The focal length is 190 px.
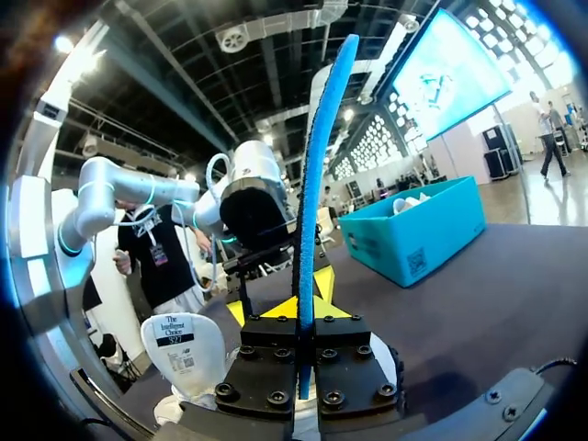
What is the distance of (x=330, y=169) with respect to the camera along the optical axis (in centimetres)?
774.7

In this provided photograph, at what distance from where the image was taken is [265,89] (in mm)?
4717

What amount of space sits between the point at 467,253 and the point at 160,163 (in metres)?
7.354

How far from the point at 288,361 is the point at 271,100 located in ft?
22.157

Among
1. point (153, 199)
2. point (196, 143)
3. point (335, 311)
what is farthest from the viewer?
point (196, 143)

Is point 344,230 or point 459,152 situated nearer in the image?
point 344,230

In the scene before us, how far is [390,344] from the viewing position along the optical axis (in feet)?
0.668

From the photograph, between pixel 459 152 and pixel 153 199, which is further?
pixel 459 152

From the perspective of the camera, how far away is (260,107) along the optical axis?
5.431 meters

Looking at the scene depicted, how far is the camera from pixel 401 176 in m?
6.353

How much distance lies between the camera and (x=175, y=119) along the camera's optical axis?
12.768 feet

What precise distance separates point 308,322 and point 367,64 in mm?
6864

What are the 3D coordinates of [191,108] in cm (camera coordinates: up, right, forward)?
(331.4, -326.0, 401.3)

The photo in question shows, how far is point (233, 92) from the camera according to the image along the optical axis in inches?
171.13

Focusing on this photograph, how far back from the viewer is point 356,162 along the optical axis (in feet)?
24.442

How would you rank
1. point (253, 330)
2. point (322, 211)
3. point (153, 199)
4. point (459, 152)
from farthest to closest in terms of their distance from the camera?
point (459, 152), point (322, 211), point (153, 199), point (253, 330)

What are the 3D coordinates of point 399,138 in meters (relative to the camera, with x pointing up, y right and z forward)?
(3.210, 3.376, 5.987)

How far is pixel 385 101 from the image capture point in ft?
19.058

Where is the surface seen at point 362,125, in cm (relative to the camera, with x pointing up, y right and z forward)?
(417.5, 230.5, 703.2)

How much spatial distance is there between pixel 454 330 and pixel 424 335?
41 mm

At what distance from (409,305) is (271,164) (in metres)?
0.341

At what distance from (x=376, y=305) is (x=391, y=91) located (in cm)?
757.1

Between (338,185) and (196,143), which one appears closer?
(196,143)
